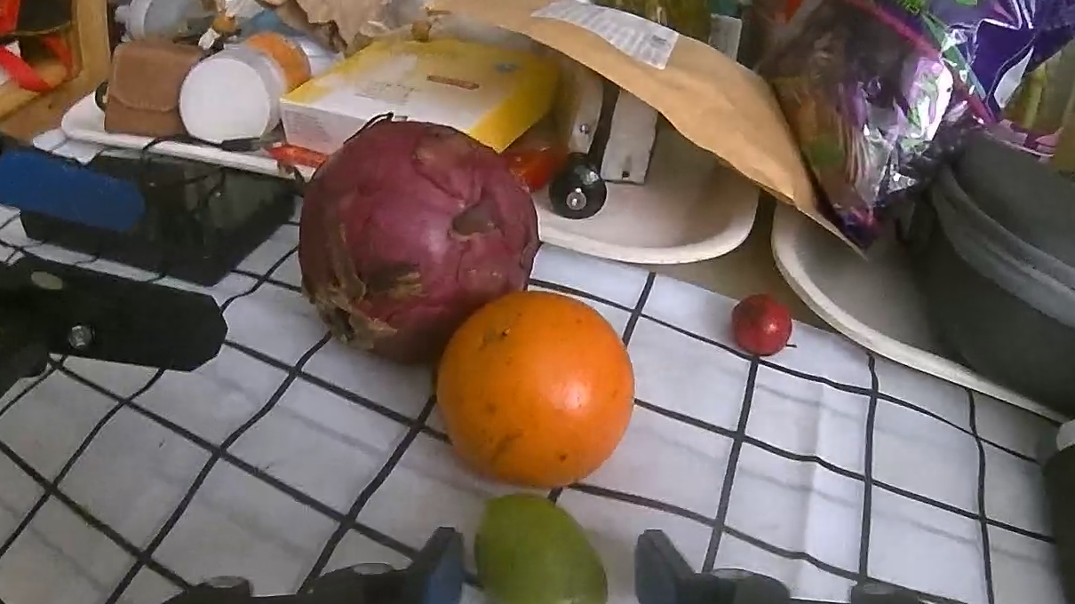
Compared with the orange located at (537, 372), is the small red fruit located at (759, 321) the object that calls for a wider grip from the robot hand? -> no
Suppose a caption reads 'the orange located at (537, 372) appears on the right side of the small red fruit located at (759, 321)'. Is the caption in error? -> yes
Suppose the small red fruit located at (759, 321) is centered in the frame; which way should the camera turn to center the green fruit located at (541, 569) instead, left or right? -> left
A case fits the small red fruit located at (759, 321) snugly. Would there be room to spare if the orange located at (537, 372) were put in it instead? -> no
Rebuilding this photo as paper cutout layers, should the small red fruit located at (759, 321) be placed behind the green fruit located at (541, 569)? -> yes
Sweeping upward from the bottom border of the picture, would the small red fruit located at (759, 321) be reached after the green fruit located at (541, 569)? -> yes
